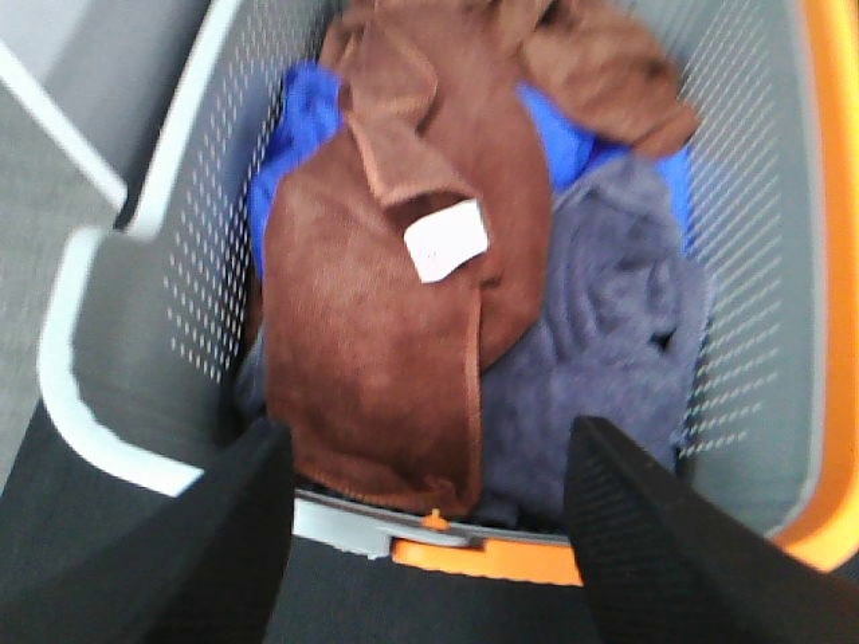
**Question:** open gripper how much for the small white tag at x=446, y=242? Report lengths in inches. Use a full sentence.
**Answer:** Side to side, the width of the small white tag at x=446, y=242 is about 1.4 in.

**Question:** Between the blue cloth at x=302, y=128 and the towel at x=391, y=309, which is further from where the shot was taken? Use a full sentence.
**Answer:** Of the towel at x=391, y=309 and the blue cloth at x=302, y=128, the one farther from the camera is the blue cloth.

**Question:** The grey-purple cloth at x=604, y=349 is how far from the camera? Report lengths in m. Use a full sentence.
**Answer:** The grey-purple cloth at x=604, y=349 has a depth from the camera of 0.319 m.

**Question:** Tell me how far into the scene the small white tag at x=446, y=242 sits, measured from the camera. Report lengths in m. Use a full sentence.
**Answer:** Relative to the camera, the small white tag at x=446, y=242 sits at a depth of 0.290 m.

